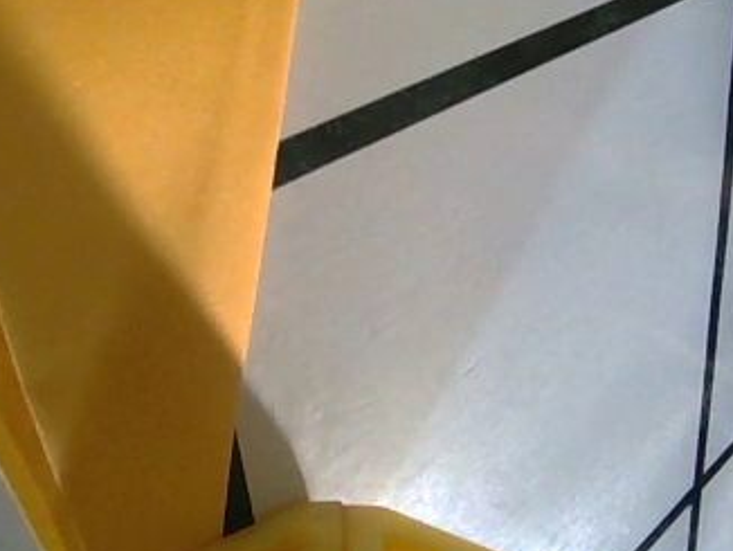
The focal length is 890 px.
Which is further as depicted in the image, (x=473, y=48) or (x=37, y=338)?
(x=473, y=48)

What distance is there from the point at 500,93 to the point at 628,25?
0.03 meters

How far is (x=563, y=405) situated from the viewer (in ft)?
0.42

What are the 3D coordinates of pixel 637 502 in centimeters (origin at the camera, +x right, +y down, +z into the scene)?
(4.6, 3.9, 15.7)

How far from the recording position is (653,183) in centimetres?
12.7

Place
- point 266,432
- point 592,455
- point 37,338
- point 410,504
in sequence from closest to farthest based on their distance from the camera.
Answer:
1. point 37,338
2. point 266,432
3. point 410,504
4. point 592,455

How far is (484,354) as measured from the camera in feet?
0.35

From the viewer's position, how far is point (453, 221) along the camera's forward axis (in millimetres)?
96

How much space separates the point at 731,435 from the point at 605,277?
77 millimetres

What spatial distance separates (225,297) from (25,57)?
0.087ft

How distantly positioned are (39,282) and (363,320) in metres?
0.04

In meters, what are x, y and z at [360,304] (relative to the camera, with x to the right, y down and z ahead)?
(-0.001, 0.003, 0.089)

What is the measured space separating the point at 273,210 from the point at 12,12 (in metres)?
0.03

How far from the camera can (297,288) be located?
0.08 metres

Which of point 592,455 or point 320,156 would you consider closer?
point 320,156

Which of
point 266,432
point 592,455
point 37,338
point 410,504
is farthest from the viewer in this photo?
point 592,455

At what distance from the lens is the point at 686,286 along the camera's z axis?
0.15 metres

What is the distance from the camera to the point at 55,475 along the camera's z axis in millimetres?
69

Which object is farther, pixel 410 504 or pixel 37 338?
pixel 410 504

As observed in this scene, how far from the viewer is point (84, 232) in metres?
0.06

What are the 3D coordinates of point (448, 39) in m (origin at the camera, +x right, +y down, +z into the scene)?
(0.008, -0.023, 0.086)

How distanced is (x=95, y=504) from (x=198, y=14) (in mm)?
40

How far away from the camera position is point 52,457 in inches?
2.69
